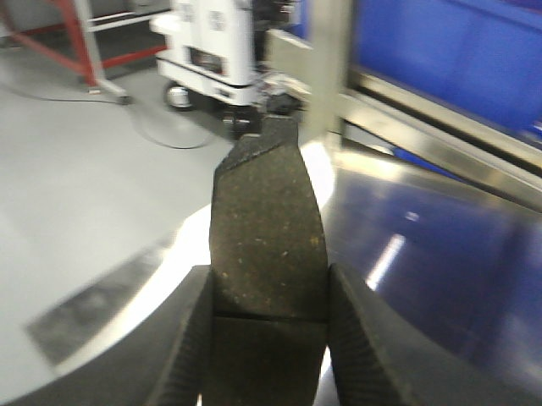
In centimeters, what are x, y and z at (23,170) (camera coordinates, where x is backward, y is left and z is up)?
(-207.0, 120.7, 10.0)

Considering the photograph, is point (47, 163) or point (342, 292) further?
point (47, 163)

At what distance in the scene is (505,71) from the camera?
1.978 ft

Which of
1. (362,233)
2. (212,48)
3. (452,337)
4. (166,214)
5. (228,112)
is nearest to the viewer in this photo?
(452,337)

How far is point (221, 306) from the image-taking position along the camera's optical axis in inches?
4.44

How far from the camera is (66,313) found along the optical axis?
42.7 cm

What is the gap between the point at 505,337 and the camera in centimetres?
40.2

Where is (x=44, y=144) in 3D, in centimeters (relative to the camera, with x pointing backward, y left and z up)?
(-226.9, 121.0, 25.2)

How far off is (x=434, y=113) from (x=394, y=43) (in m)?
0.139

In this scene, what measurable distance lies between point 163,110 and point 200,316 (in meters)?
2.617

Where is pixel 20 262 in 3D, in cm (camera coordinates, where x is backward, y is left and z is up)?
(-157.4, 92.6, -26.9)

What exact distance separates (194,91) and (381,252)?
222.2 centimetres

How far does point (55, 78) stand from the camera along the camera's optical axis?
2996 mm

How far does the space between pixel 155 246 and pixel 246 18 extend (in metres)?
1.640

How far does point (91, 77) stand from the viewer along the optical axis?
2.748m

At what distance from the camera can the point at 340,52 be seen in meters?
0.650

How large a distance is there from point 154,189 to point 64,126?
2.934ft

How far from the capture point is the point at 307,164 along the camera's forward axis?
64.6 cm

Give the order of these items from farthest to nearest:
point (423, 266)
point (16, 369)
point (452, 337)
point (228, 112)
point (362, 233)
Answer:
point (228, 112)
point (16, 369)
point (362, 233)
point (423, 266)
point (452, 337)

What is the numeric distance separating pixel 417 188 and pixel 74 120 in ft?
7.759

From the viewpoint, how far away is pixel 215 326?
4.46 inches

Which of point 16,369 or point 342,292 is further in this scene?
point 16,369

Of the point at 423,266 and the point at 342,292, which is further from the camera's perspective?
the point at 423,266
